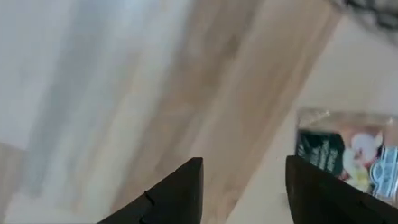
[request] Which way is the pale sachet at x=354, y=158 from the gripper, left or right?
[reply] Right
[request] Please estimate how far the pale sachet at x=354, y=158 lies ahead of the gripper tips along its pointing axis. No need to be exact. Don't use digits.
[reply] Eight centimetres
